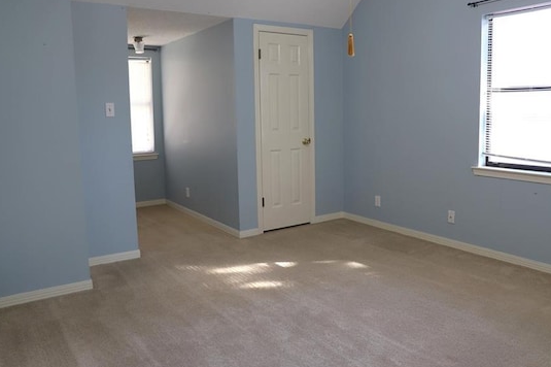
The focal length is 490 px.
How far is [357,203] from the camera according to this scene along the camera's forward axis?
5.43 meters

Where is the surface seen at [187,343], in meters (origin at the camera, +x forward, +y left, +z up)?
(2.75, 0.49, -0.89)

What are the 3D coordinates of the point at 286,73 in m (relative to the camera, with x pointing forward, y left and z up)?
(5.03, -0.12, 1.14)

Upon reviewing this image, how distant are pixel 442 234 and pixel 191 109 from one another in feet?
10.3

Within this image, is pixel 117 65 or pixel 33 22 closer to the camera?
pixel 33 22

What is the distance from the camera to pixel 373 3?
490 centimetres

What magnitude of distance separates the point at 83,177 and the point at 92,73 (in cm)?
86

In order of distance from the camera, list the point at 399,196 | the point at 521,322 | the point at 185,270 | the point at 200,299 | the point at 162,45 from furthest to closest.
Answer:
the point at 162,45 → the point at 399,196 → the point at 185,270 → the point at 200,299 → the point at 521,322

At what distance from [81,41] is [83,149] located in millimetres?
880

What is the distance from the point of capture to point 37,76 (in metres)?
3.29

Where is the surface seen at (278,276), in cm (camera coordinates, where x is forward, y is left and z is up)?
(376, -2, -71)

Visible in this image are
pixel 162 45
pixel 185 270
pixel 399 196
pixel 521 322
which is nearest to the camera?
pixel 521 322

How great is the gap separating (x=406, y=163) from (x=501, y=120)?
105cm

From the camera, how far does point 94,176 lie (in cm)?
414

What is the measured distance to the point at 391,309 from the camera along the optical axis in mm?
3114

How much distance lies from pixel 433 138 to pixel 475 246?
1.03 meters

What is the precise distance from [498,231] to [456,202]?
453mm

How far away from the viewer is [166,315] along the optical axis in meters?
3.13

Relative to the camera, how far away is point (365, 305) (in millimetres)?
3187

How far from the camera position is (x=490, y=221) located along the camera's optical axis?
4.06 m

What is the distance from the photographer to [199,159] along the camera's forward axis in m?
5.69

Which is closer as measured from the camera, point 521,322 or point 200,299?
point 521,322

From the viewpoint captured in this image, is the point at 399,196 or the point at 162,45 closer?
the point at 399,196
